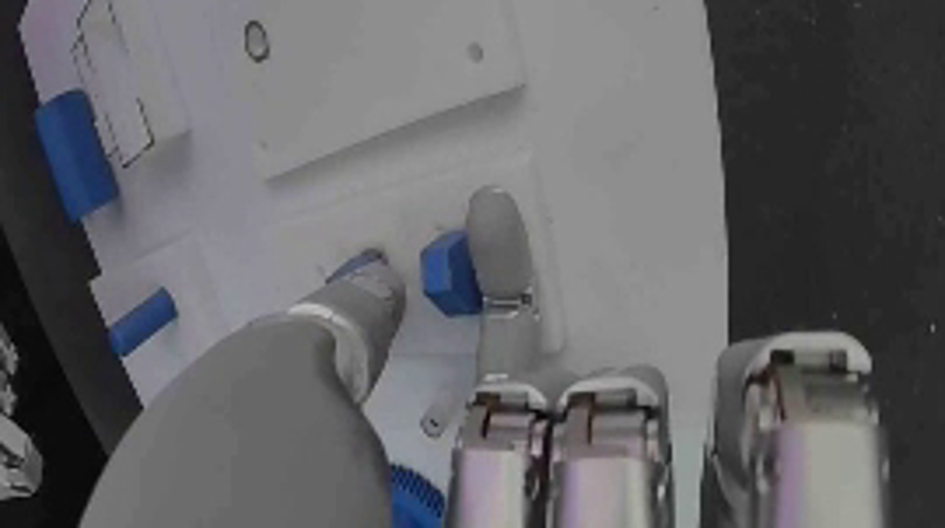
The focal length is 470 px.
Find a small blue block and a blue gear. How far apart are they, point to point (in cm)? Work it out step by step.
Small blue block: at (68, 131), depth: about 20.7 cm
Blue gear: at (418, 508), depth: about 20.8 cm
Offset across the image: about 24.6 cm
Depth offset = 20.8 - 20.7 = 0.1 cm
Straight-line distance = sqrt(offset across the image^2 + depth offset^2) = sqrt(24.6^2 + 0.1^2) = 24.6 cm
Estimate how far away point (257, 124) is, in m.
0.162
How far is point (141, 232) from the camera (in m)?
0.245
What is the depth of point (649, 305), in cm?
12.9
